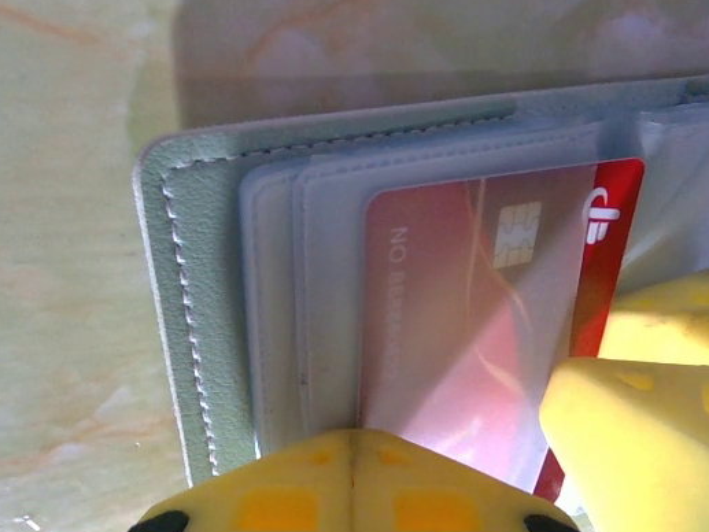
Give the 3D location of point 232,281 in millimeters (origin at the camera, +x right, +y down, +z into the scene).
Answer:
(-17, 2, 75)

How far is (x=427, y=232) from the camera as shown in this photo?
8.3 centimetres

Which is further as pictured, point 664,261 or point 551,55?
point 664,261

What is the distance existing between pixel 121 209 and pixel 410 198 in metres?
0.040

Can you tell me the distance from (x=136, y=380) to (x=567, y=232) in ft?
0.249

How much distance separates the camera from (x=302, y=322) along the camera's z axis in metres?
0.080

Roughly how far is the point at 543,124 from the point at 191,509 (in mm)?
78

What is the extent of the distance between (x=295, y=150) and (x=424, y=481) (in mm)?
48

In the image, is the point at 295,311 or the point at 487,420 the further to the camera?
the point at 487,420

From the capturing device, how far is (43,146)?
0.062 meters

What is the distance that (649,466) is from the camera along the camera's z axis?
78 mm

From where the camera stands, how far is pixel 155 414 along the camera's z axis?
8.3 centimetres

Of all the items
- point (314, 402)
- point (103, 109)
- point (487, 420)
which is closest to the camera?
point (103, 109)

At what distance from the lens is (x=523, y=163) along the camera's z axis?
0.286 feet

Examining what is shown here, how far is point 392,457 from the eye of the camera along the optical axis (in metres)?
0.080

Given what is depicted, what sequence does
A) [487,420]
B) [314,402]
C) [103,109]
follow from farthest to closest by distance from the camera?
[487,420] → [314,402] → [103,109]

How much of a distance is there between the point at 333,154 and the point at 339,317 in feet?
0.080

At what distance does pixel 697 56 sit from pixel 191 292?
0.107 m

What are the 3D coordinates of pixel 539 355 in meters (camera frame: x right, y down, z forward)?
(0.037, 0.018, 0.107)

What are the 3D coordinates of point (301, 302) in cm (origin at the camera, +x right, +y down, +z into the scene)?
(-0.8, 0.5, 7.9)

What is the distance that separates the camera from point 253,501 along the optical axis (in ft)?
0.227

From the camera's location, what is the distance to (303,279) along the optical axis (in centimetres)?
7.7
